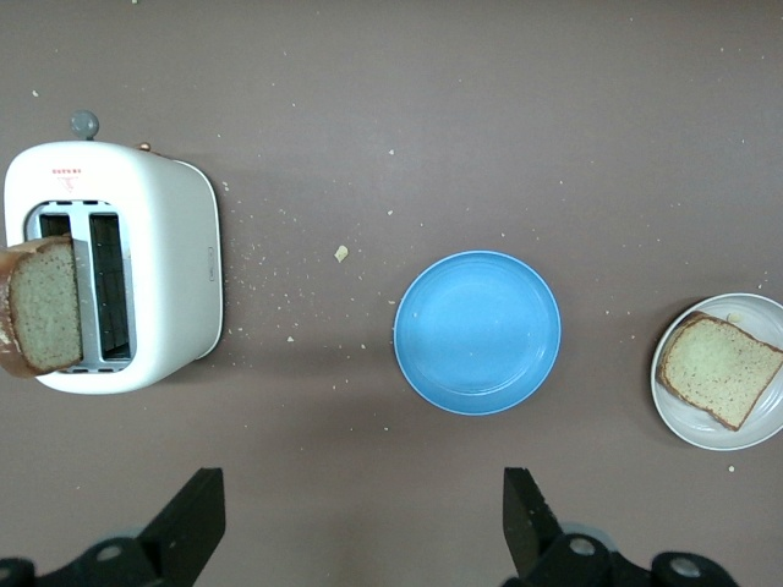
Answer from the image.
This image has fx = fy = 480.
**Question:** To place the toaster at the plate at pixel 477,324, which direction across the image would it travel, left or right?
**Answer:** Right.

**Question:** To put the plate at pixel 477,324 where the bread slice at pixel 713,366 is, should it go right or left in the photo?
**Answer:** Right.

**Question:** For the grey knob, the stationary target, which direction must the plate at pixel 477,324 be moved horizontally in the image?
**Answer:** Left.

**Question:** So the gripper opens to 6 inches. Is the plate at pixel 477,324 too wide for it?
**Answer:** Yes.

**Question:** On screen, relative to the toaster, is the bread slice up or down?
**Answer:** Down.

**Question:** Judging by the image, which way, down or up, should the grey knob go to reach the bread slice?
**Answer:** Down.

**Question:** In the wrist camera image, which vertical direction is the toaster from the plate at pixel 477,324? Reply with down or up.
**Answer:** Up.

